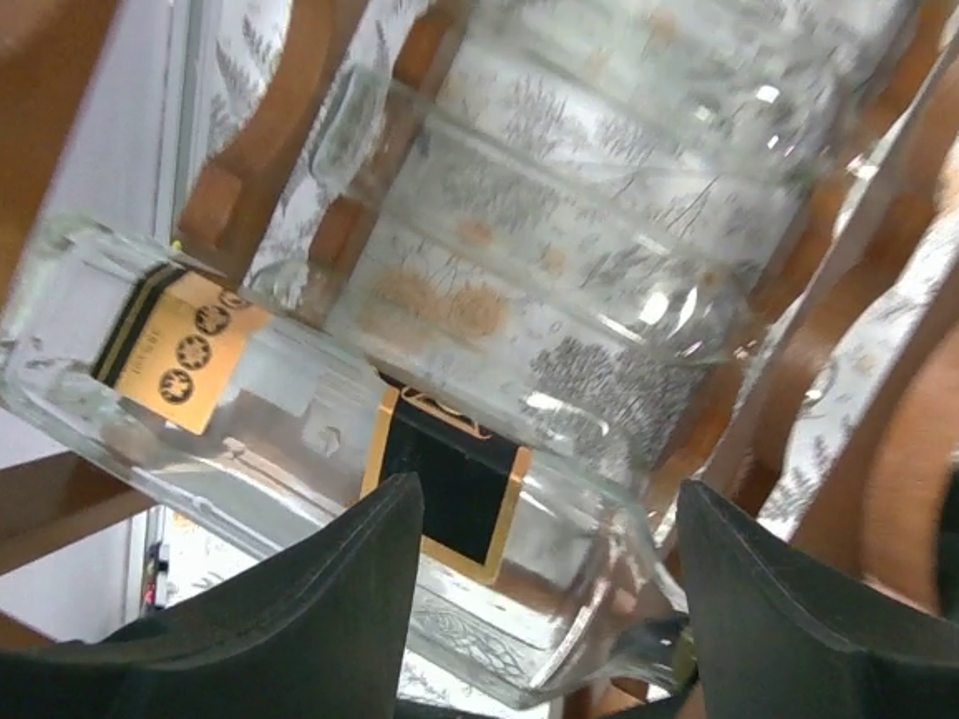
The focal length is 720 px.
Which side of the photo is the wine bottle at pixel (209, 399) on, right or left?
Left
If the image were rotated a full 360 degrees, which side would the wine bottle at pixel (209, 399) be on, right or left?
Left
